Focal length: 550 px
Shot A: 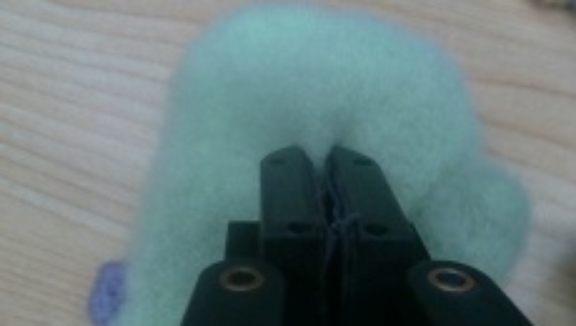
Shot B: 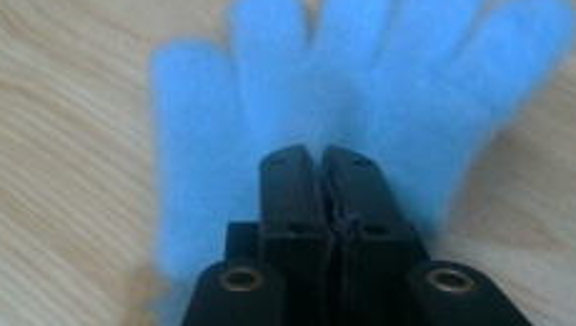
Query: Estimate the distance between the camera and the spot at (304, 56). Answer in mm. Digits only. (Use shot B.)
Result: 135
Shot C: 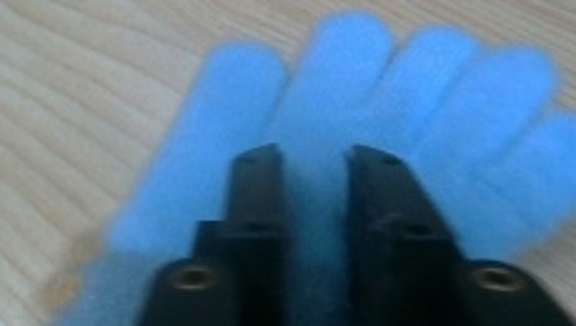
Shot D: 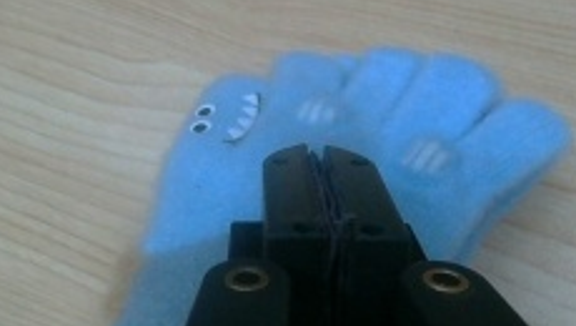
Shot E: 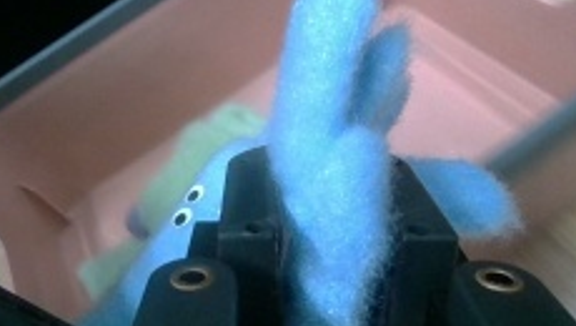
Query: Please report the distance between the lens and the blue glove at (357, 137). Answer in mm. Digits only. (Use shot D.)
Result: 144
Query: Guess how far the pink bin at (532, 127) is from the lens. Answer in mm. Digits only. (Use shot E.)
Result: 160
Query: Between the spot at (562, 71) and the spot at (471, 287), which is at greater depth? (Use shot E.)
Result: spot at (562, 71)
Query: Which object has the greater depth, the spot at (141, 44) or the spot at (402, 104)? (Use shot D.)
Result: spot at (141, 44)
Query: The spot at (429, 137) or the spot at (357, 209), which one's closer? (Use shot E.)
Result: spot at (357, 209)
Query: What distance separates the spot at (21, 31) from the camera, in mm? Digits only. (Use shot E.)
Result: 430
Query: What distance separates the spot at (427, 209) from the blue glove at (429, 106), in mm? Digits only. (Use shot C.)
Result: 40
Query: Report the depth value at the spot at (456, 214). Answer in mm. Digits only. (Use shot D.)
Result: 118
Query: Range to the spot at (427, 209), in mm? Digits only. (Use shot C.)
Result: 81
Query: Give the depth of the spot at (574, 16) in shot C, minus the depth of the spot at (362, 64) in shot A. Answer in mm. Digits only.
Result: 54
